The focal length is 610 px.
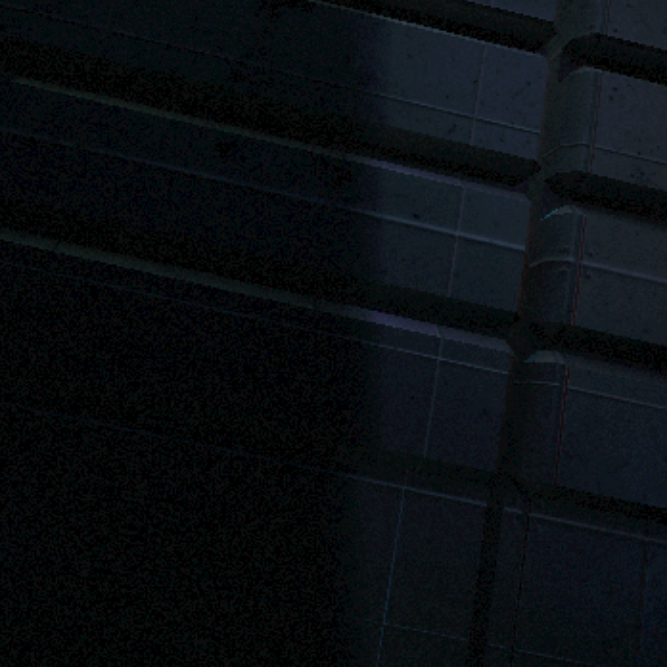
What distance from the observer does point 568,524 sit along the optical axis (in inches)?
156

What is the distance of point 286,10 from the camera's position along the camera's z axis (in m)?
3.67

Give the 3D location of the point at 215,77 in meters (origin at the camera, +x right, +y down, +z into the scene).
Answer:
(-0.71, -1.52, 3.51)

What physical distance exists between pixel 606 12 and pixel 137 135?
10.2 ft

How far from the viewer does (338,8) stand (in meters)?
3.76

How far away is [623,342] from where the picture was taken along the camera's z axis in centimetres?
399

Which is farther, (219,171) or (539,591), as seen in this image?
(539,591)

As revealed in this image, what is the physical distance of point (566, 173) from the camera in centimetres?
407

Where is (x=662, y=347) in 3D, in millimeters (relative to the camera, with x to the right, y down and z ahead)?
(1867, 66, 4029)

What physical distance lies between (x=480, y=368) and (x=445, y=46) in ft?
6.51

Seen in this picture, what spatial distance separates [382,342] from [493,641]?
5.92 ft

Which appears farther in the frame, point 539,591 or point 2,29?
point 539,591

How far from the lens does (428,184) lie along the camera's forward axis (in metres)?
3.77

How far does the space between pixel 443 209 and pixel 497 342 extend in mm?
834

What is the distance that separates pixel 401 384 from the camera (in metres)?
3.57

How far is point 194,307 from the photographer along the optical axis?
3.32m

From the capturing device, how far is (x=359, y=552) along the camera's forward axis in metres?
3.61

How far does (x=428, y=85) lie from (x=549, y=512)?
2.65 m

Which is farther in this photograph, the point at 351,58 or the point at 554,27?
the point at 554,27

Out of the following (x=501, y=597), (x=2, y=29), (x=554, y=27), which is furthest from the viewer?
(x=554, y=27)

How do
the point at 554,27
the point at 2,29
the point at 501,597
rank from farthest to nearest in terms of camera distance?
the point at 554,27, the point at 501,597, the point at 2,29

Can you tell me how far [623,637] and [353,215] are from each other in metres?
2.88

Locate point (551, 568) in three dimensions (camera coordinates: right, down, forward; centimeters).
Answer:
(120, 135, 390)
